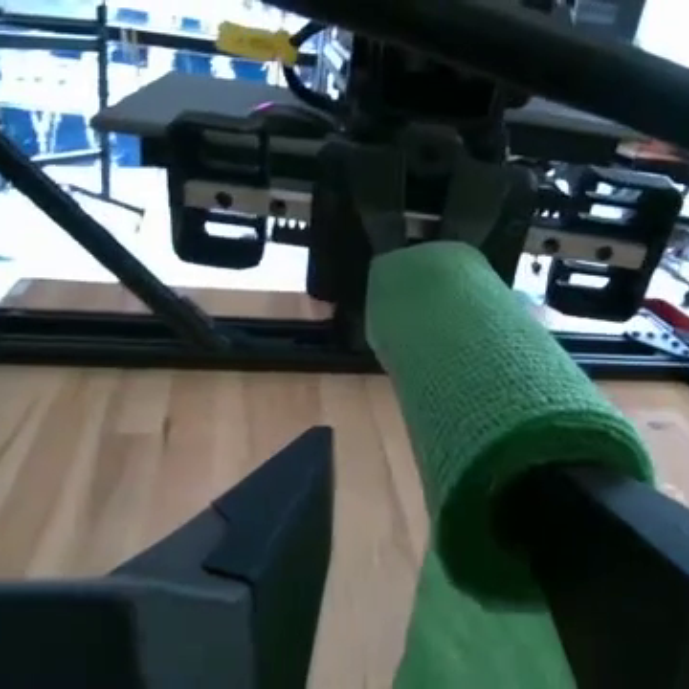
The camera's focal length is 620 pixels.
How close are the fingertips to the green bandage roll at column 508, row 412, distance-wise? Measure in centimetres.
=> 2.5 cm.
